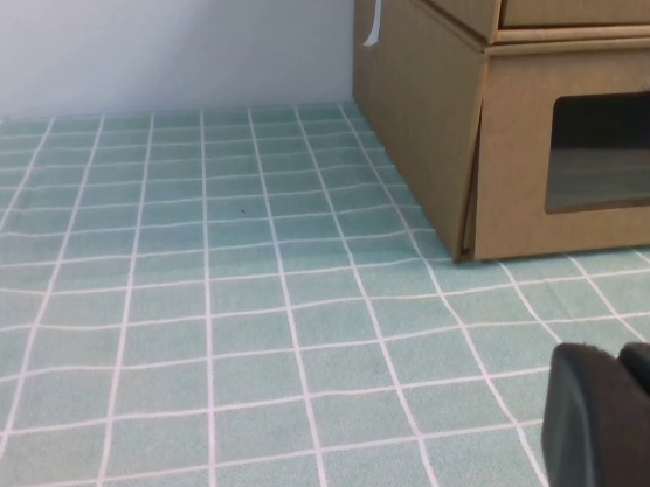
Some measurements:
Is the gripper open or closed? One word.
Closed
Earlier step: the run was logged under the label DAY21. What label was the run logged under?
DAY21
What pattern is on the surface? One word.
Grid
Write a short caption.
A brown cabinet-like object stands on a green surface with white lines, near a pale wall.
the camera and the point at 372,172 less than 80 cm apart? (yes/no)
Yes.
